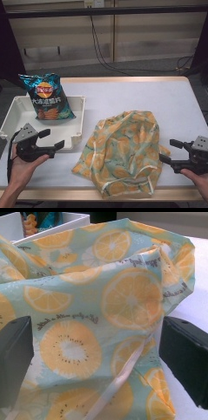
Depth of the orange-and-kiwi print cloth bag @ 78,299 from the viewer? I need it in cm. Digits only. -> 15.3
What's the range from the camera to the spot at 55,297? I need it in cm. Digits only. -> 14.8
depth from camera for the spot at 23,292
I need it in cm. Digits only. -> 14.2
